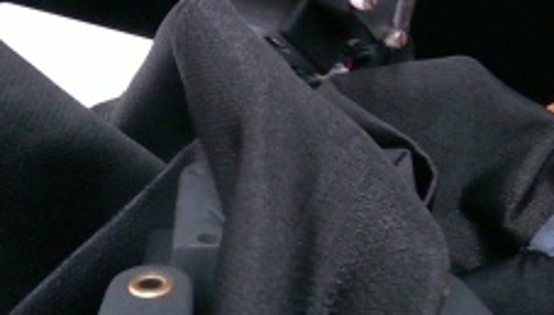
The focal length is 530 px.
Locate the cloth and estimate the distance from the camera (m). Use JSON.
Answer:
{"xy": [301, 242], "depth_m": 0.078}

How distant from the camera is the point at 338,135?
0.087 meters

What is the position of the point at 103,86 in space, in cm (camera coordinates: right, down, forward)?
(-15.3, -6.2, 45.1)

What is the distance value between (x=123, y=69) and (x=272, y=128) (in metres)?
0.425

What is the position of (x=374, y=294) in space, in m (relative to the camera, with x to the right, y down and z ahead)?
(0.013, 0.018, 0.073)

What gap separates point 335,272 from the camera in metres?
0.076

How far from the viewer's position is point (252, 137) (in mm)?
82

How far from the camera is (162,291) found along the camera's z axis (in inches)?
2.88

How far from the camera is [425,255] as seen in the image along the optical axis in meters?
0.076

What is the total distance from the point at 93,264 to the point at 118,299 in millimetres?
25

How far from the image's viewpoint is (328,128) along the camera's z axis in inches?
3.44

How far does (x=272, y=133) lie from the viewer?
83mm

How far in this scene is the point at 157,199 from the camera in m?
0.101

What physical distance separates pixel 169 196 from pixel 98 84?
1.256 feet
